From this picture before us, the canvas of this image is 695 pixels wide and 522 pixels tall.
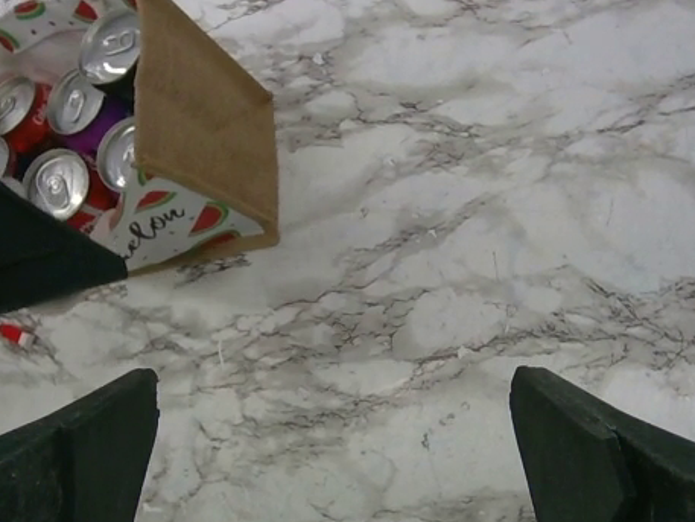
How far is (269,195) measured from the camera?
0.455 m

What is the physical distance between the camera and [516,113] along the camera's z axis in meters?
0.446

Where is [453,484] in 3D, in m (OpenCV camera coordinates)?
(0.071, 0.148, 0.385)

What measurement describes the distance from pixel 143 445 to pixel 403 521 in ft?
0.976

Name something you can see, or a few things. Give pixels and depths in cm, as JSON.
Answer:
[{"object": "canvas bag", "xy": [199, 125], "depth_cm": 39.0}]

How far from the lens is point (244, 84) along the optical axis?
45.4 cm

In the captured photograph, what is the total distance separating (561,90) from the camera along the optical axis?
17.25 inches

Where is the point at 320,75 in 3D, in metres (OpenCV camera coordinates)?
(-0.023, -0.156, 0.519)

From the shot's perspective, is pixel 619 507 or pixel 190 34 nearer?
pixel 619 507

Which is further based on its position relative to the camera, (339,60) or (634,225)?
(339,60)

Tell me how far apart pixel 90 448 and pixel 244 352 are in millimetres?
364

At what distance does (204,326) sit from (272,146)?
154 mm

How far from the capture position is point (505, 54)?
1.518 ft

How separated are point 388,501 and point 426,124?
0.280 meters

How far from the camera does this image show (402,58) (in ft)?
1.623

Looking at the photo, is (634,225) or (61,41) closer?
(634,225)

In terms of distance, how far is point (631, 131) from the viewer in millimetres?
411

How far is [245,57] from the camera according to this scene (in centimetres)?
55.5
